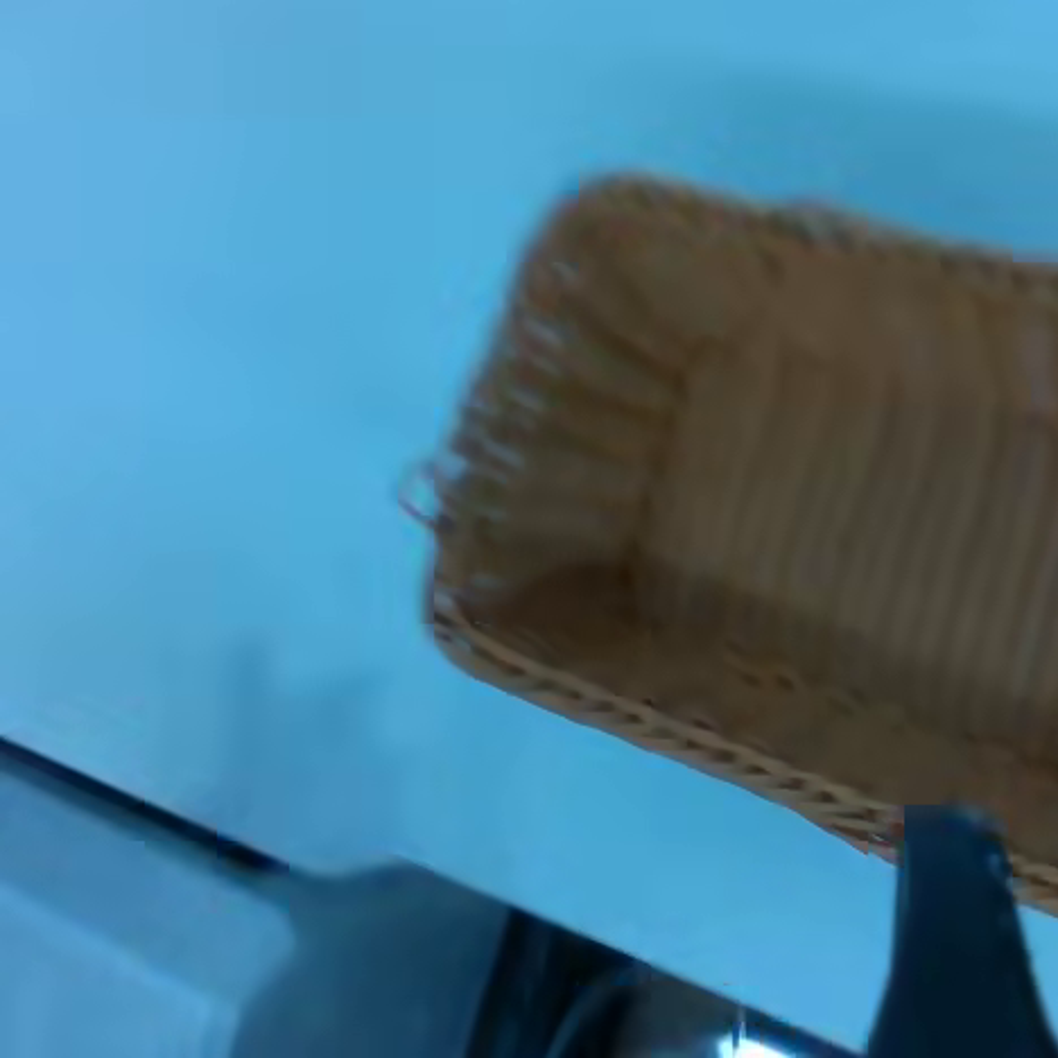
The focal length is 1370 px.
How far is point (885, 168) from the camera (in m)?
0.615
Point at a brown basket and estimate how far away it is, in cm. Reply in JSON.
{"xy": [907, 564], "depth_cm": 58.6}
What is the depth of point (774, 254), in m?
0.503
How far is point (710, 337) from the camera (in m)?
0.620
